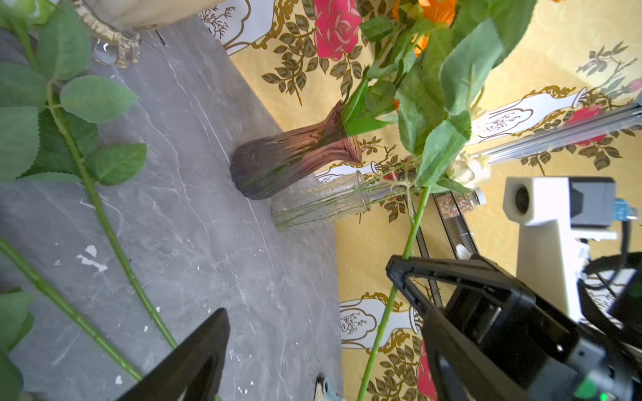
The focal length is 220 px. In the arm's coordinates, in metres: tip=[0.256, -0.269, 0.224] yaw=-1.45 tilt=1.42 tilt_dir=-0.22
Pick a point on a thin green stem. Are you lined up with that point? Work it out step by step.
Thin green stem: at (426, 191)
Spot straight below the gripper: (53, 359)
Offset right in the image: about 0.059 m
Offset up in the image: about 0.095 m
Image right, in the arm's axes = (cos(yaw), sin(yaw)) = (cos(-1.45), sin(-1.45)) = (0.121, -0.993)
Image up, in the arm's axes = (-sin(yaw), cos(yaw)) = (0.993, 0.121)
Move = offset right * image right + offset up * image up = 0.059 * (0.121, -0.993) + 0.095 * (0.993, 0.121) = (0.101, -0.047) m
New position = tip + move = (0.256, -0.269) + (0.101, -0.047) = (0.357, -0.316) m
Distance to move = sqrt(0.101^2 + (-0.047)^2) = 0.111 m
Lined up (within 0.02 m)? 0.111 >= 0.02, so no
